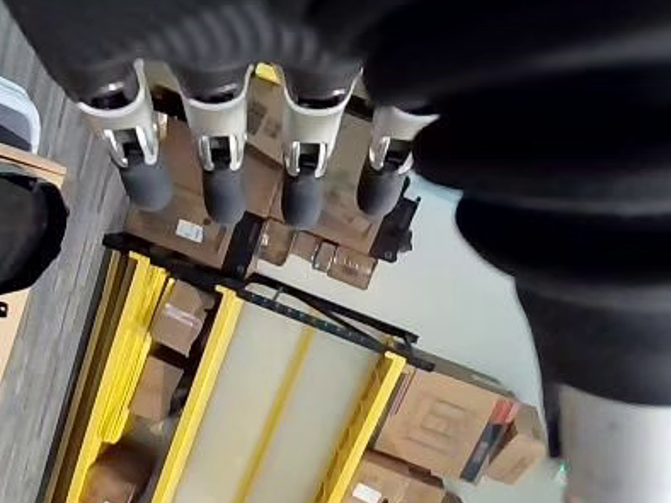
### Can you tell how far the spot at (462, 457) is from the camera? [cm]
233

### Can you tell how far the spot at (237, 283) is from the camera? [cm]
214

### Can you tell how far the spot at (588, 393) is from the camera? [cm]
10

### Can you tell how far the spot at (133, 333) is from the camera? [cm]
200

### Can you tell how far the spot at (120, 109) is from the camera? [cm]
13

